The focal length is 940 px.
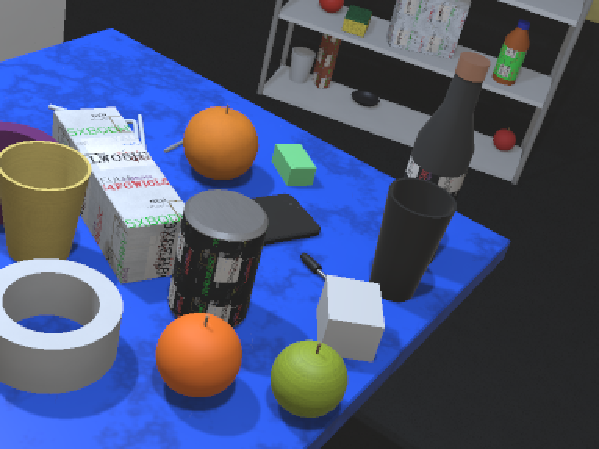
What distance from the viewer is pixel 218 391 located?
76.4 cm

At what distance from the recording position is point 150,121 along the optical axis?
3.729 ft

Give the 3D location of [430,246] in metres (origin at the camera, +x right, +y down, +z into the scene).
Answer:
(0.127, 0.021, 0.906)

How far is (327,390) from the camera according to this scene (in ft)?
2.484

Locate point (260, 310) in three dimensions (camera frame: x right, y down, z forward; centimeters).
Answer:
(-3.7, 8.2, 89.3)

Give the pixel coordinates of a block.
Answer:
[351, 318]

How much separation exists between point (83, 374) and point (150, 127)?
1.432 feet

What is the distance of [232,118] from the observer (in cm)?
102.8

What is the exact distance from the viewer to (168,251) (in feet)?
2.902

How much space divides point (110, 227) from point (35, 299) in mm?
107

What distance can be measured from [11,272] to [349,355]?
0.304 meters

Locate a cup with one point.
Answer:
(38, 208)

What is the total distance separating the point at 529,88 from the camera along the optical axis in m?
2.430

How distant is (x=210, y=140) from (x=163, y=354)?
0.324 meters

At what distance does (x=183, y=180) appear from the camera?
1.047 m

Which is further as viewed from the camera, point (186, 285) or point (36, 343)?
point (186, 285)

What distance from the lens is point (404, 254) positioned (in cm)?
90.8
